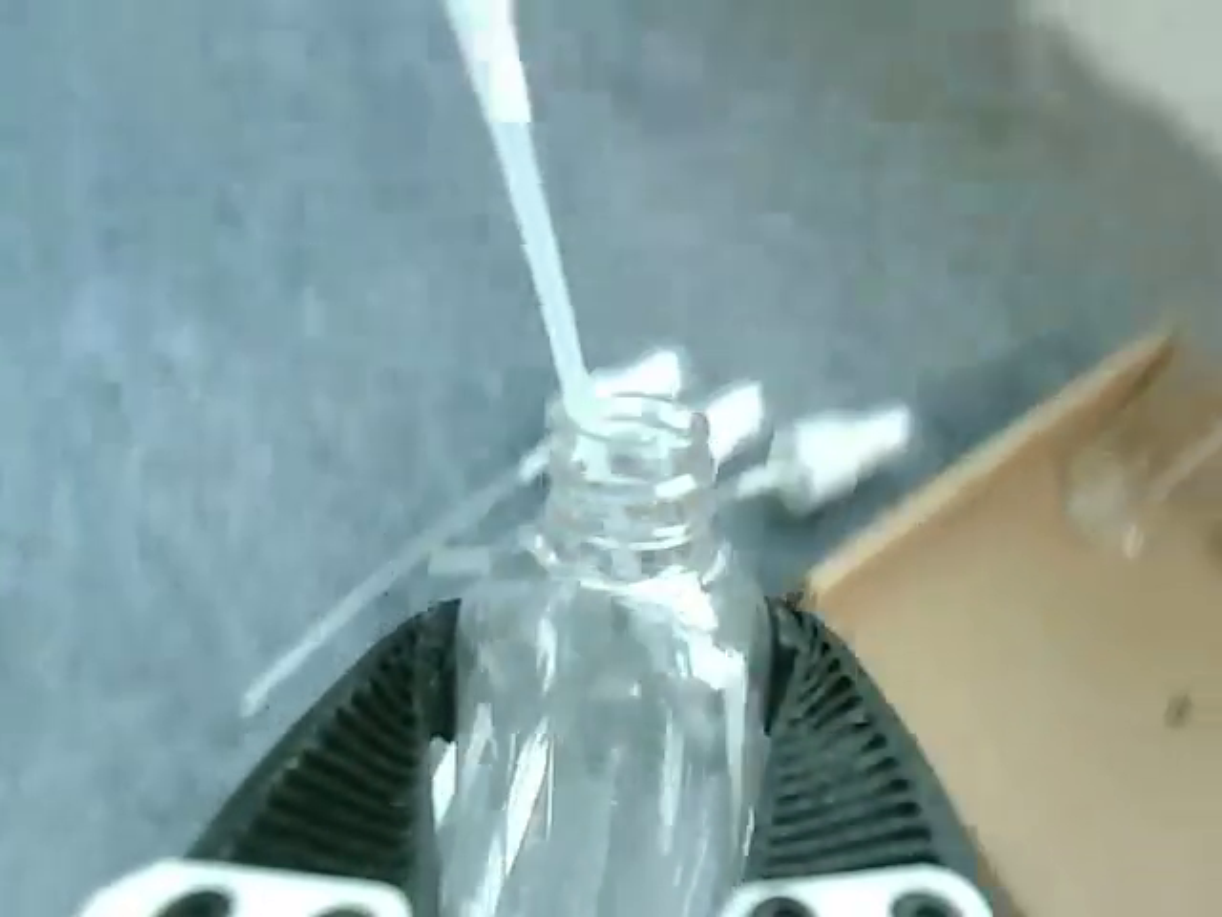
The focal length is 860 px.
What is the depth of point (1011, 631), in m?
0.246
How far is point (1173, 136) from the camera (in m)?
0.372
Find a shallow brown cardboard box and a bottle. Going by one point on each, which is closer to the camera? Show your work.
Shallow brown cardboard box: at (1051, 663), depth ≈ 24.3 cm
Bottle: at (613, 631), depth ≈ 9.8 cm
Compare the depths: 9.8 < 24.3
Closer to the camera: bottle
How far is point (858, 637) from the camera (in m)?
0.237
